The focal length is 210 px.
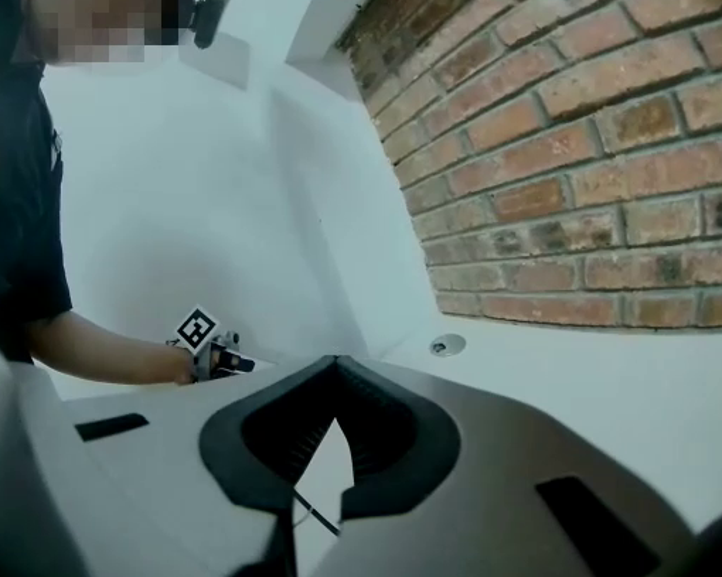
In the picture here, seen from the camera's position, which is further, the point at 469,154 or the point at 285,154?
the point at 285,154

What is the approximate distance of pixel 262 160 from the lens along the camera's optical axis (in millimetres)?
413

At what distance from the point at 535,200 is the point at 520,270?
11.5 cm

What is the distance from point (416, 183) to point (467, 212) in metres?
0.121

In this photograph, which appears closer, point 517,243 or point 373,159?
point 517,243

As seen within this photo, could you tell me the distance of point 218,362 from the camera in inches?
11.11

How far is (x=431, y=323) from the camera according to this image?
476 millimetres

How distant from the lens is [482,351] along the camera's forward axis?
33.4cm

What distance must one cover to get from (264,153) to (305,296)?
36.0 cm

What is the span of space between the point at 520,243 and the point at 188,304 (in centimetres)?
61.6

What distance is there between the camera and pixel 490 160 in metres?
0.264

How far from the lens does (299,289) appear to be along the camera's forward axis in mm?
485

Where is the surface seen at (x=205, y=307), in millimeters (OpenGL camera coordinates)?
(-321, -50, -385)

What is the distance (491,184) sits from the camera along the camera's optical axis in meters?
0.282

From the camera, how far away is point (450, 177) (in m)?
0.329

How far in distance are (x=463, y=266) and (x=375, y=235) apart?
18.2 cm

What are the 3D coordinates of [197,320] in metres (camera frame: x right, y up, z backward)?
(-0.254, -0.059, -0.284)

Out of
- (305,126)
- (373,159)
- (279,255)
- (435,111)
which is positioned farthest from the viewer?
(279,255)

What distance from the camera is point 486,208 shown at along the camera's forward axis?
0.308 meters

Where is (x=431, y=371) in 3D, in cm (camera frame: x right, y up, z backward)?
(11.5, -13.7, -34.3)

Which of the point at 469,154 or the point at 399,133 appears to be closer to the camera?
the point at 469,154

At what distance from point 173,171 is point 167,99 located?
0.221 meters

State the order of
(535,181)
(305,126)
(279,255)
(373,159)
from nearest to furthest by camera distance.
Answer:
(535,181) < (305,126) < (373,159) < (279,255)
